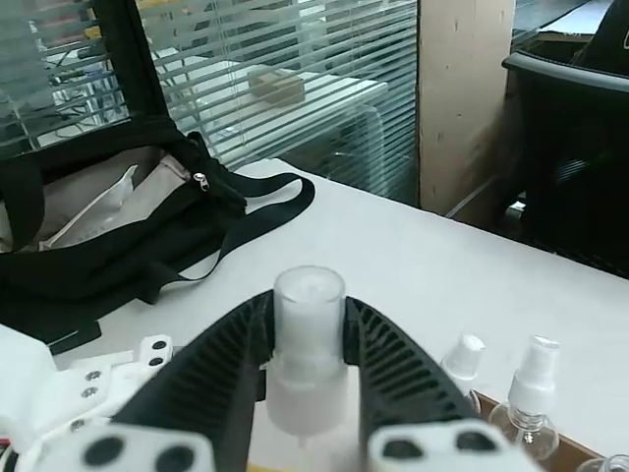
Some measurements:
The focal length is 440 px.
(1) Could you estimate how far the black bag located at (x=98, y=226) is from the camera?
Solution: Depth: 521mm.
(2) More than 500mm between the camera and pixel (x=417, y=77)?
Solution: yep
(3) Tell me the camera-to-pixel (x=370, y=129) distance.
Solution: Pixel (x=370, y=129) sits about 1142mm away.
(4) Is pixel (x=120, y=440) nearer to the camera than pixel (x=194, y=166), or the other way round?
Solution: Pixel (x=120, y=440) sits closer.
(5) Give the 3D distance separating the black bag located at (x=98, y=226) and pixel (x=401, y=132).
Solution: I'd say 889mm.
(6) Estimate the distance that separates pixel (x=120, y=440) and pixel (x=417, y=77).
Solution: Roughly 1124mm in a straight line.
